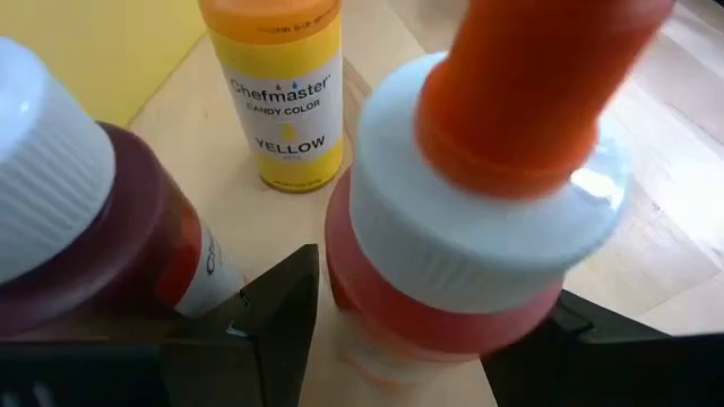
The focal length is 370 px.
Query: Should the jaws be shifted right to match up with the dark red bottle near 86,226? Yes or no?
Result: no
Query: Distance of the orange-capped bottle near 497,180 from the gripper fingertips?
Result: around 7.1 centimetres
